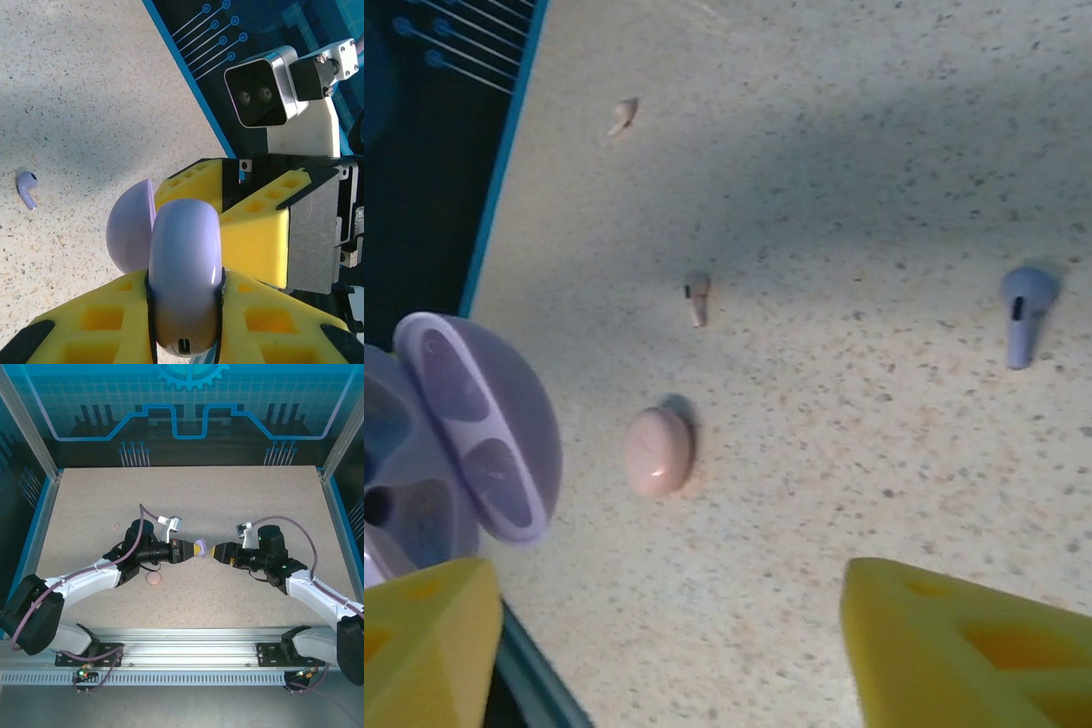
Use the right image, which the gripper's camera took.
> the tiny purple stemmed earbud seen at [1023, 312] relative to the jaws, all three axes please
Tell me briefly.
The fingertips need to go 112 mm to the right, 2 mm up and 109 mm forward.
